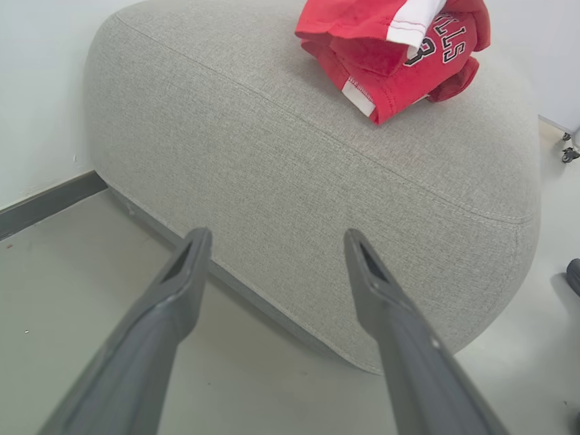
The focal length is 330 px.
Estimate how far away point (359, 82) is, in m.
0.294
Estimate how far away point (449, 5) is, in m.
0.275
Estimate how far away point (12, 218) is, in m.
0.482
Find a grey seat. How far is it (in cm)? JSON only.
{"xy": [258, 145], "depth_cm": 31.6}
